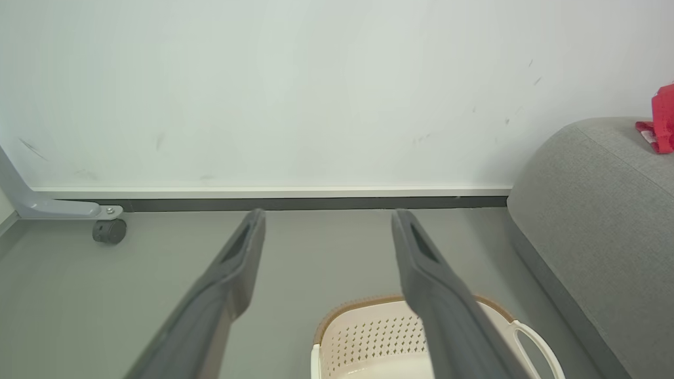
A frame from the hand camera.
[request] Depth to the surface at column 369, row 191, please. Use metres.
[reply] approx. 0.794 meters
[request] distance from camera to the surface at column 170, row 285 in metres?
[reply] approx. 0.598 meters
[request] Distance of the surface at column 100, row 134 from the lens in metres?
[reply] approx. 0.629 meters
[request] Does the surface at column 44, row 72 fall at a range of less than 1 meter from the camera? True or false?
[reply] true
